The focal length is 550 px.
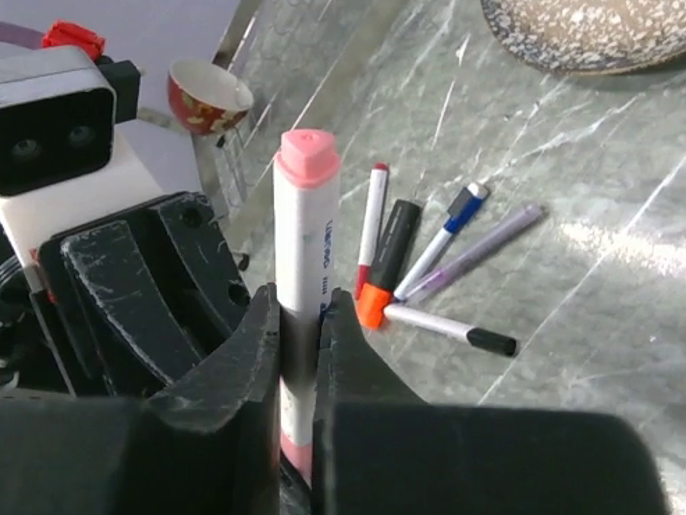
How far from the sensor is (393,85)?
508 mm

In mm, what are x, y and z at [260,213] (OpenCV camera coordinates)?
(-101, -54, 668)

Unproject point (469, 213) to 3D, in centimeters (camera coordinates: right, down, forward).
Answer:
(8.9, -3.1, 38.9)

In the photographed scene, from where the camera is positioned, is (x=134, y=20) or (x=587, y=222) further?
(x=134, y=20)

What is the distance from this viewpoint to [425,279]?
41.3 centimetres

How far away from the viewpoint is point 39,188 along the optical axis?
19.2 cm

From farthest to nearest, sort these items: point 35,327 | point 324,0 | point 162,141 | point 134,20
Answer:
point 162,141 > point 134,20 > point 324,0 > point 35,327

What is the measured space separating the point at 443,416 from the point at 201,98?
2.347 feet

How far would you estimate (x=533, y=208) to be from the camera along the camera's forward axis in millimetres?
346

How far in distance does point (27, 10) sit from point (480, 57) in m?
0.632

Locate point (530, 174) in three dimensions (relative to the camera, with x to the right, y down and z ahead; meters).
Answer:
(0.123, -0.054, 0.358)

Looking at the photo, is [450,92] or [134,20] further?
[134,20]

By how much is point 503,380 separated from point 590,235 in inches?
4.01

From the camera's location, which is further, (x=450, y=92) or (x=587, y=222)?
(x=450, y=92)

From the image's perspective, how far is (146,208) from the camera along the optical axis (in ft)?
0.633

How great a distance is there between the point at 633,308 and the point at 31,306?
292 millimetres

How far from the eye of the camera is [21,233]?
18.6cm

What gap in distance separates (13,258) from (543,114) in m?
0.319

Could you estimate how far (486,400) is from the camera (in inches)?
13.78

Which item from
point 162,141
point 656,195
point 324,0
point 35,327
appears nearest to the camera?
point 35,327

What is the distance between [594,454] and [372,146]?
496mm

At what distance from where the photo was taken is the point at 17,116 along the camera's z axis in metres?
0.160

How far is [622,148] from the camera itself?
31.0cm
